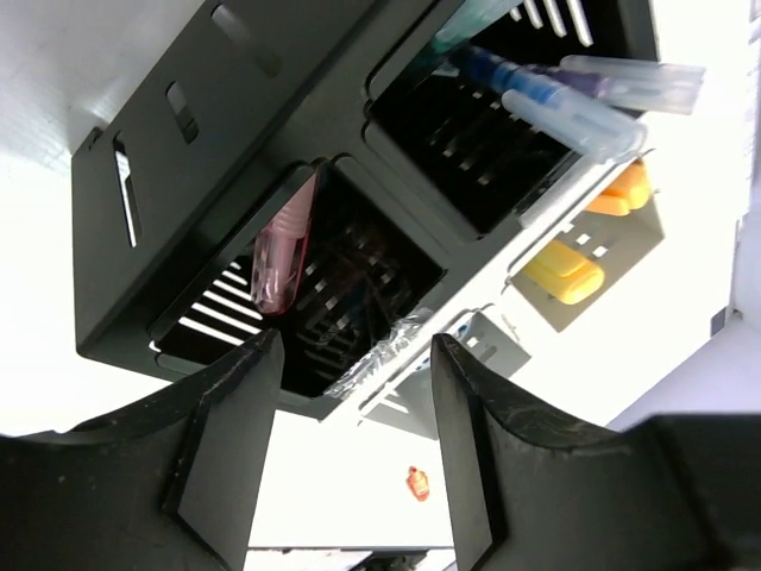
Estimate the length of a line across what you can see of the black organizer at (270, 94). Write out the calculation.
Real size ≈ 14.7 cm
Opposite edges: (152, 71), (414, 306)
Size in the image = √((414 − 152)² + (306 − 71)²) = 352 px
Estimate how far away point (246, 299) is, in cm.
21.4
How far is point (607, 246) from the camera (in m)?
0.254
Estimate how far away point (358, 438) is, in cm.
50.1
